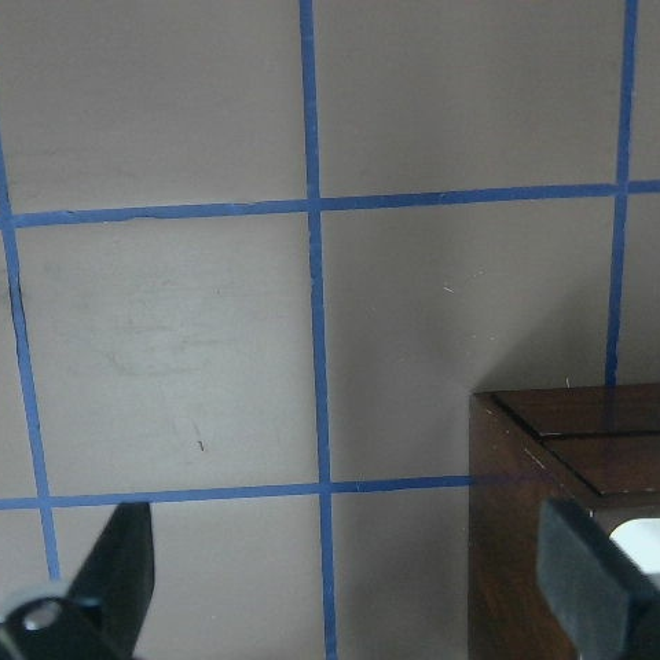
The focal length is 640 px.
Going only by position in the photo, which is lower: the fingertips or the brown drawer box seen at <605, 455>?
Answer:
the fingertips
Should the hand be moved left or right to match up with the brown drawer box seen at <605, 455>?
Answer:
right
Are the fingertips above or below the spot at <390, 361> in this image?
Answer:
below
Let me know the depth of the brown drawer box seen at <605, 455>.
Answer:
about 0.404 metres
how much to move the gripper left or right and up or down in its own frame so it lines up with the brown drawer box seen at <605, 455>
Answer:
0.186 metres right, 0.047 metres down
